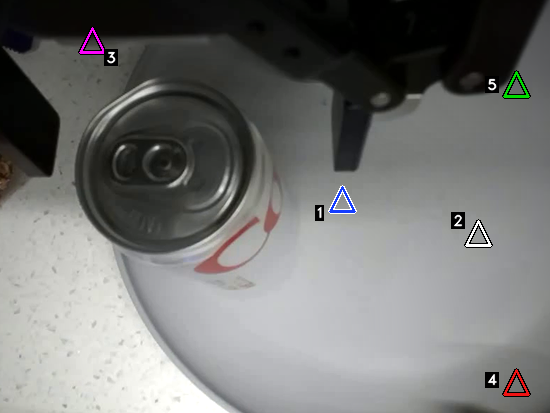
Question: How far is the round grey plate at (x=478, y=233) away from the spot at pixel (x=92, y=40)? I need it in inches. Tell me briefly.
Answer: I'd say 7.7 inches.

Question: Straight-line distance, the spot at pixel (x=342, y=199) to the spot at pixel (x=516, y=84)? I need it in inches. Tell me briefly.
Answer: roughly 4.1 inches

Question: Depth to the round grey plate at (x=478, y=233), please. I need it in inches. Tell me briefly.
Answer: Somewhere near 9.4 inches.

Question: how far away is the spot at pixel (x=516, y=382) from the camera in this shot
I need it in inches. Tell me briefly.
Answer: Close to 8.7 inches.

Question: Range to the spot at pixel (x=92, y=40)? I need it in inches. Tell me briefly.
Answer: 3.9 inches.

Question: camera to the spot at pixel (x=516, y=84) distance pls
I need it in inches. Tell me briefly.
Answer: Depth: 9.9 inches.

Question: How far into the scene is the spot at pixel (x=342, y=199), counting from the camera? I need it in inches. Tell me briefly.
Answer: 9.8 inches or so.

